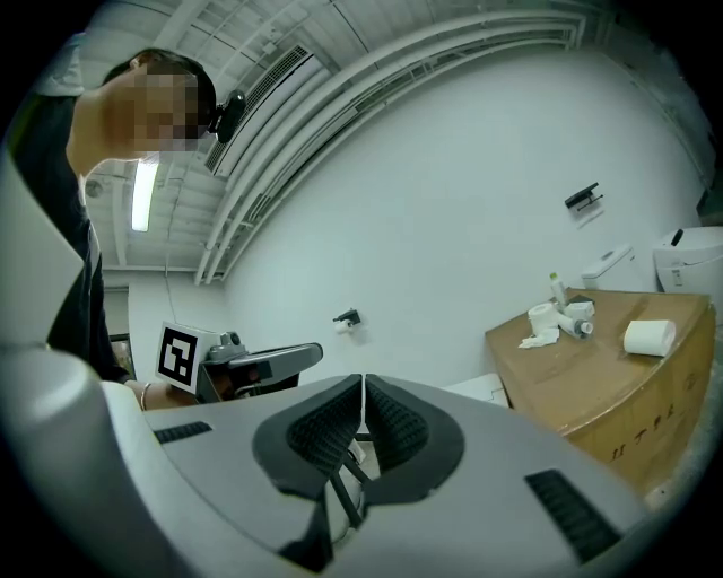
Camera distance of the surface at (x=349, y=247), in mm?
1242 millimetres

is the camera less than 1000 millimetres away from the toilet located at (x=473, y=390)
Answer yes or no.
yes

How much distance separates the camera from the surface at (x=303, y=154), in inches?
50.8 inches

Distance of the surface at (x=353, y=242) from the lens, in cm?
122.9 centimetres

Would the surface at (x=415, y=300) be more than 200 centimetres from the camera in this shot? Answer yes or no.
no

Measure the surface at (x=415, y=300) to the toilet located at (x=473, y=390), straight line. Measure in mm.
587 millimetres

